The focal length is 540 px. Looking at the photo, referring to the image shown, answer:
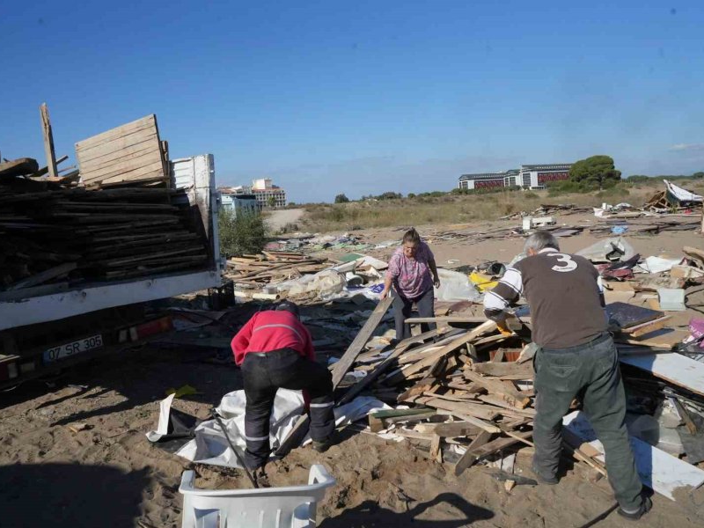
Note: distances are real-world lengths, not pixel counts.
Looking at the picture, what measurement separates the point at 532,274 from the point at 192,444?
9.70ft

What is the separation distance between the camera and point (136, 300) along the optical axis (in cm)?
547

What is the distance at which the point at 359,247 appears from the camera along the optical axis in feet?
68.2

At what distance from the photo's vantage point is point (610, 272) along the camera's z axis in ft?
36.7

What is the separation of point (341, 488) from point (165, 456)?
58.8 inches

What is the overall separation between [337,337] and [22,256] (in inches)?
180

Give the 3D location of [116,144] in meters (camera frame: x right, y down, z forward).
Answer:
(-2.87, -1.45, 6.60)

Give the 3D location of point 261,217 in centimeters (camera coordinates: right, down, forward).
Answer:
(-345, -177, 2071)

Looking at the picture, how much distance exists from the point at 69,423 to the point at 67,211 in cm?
198

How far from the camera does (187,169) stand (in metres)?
6.27

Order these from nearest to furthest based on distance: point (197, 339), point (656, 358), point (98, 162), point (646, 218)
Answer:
point (656, 358), point (98, 162), point (197, 339), point (646, 218)

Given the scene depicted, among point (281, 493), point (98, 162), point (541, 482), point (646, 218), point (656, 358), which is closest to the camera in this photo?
point (281, 493)

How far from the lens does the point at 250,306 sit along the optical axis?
10.3 metres

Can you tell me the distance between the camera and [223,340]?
8028 millimetres

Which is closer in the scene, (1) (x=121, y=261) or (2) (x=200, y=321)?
(1) (x=121, y=261)

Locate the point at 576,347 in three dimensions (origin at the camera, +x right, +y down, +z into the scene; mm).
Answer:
(1461, 541, 3502)

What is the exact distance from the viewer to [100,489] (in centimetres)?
386

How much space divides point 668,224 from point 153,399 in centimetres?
2086

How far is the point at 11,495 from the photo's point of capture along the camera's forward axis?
3785 millimetres

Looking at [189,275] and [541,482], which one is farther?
[189,275]

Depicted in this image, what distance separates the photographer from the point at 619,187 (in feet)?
160

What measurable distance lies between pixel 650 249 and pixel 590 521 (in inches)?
552

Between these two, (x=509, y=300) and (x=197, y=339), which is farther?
(x=197, y=339)
